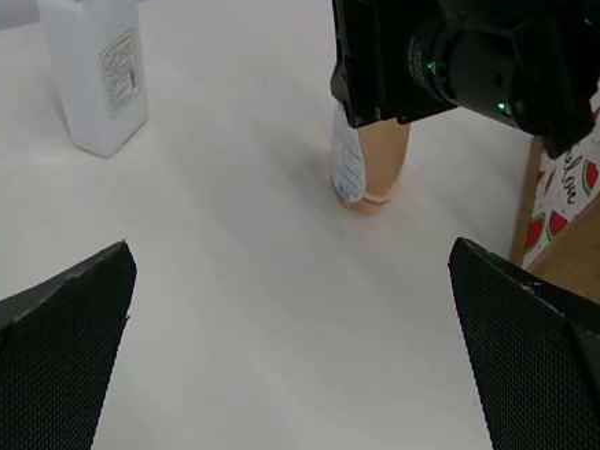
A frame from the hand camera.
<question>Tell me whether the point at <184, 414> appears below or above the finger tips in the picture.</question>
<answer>Below.</answer>
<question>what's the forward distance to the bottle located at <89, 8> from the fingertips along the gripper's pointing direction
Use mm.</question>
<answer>Roughly 287 millimeters.</answer>
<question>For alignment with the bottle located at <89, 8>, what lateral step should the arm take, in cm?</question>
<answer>Left 15.6 centimeters.</answer>
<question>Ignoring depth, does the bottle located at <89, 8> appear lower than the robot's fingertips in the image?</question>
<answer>No.</answer>
